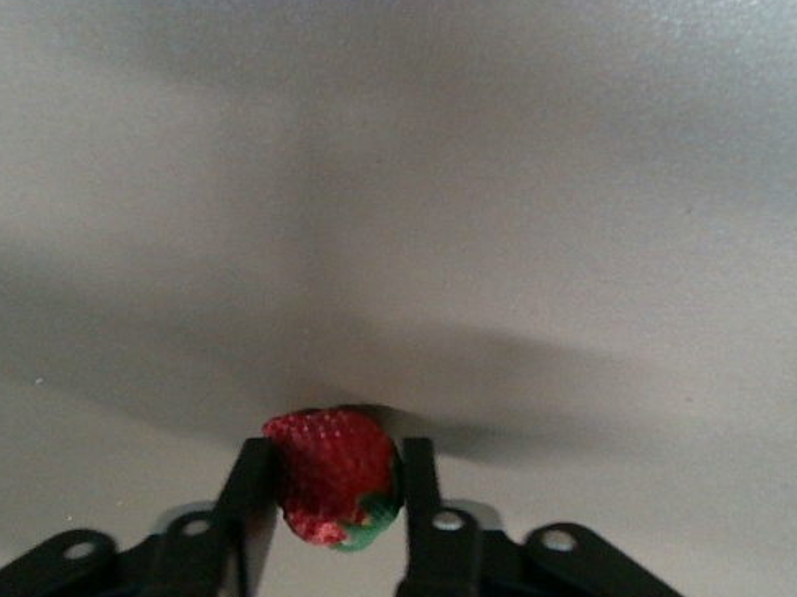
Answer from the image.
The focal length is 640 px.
The width across the strawberry seen at (x=341, y=466) works out to 1.1 in.
